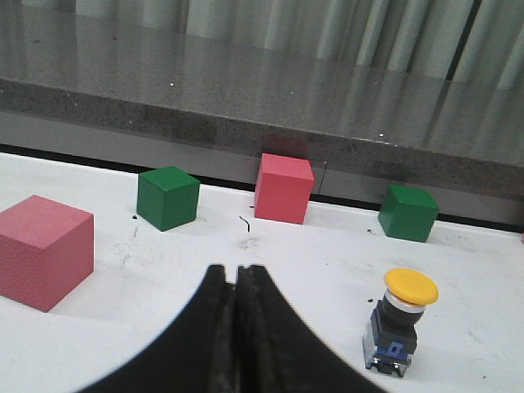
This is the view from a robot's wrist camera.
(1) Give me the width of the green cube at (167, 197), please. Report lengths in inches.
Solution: 2.5 in
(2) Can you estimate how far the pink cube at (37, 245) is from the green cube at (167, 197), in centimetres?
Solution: 15.3 cm
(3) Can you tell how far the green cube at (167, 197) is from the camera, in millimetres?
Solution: 449 mm
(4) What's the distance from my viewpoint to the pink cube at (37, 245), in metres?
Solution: 0.317 m
